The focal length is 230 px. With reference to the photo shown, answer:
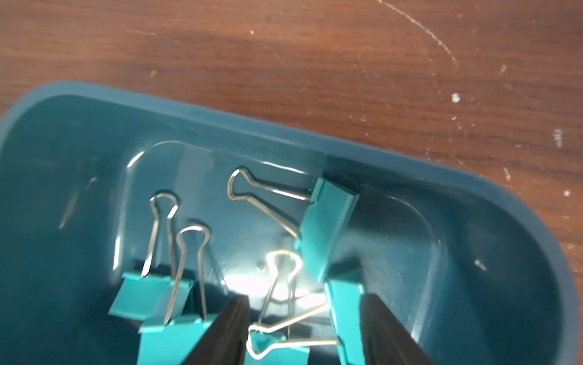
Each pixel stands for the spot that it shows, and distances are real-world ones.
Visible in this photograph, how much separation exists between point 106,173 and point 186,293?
0.09 m

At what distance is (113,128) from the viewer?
13.4cm

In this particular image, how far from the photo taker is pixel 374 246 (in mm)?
147

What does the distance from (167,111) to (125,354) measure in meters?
0.16

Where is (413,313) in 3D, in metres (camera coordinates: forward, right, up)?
(0.147, 0.076, -0.076)

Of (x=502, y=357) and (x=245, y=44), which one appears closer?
(x=502, y=357)

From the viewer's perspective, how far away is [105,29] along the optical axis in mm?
167

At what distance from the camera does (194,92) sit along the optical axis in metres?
0.16

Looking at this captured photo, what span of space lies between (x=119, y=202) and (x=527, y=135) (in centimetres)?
26.3

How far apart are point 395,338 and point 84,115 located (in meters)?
0.16

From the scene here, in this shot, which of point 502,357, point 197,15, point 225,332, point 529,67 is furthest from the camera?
point 197,15

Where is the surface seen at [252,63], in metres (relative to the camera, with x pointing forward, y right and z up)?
(0.152, -0.026, 0.074)

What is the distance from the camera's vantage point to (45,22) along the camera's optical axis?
174mm

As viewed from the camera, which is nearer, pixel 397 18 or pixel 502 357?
pixel 502 357

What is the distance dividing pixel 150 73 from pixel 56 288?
0.460 feet

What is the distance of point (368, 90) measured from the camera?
143 mm

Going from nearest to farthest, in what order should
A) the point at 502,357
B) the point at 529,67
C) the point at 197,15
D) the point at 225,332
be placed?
the point at 225,332, the point at 502,357, the point at 529,67, the point at 197,15

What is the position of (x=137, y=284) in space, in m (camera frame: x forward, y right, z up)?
(0.164, -0.108, -0.067)

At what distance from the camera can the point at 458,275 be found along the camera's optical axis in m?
0.14

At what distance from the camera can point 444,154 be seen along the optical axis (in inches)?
5.50

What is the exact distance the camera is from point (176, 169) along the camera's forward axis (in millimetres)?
163

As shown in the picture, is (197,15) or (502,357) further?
(197,15)

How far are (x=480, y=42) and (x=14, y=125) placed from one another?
241mm
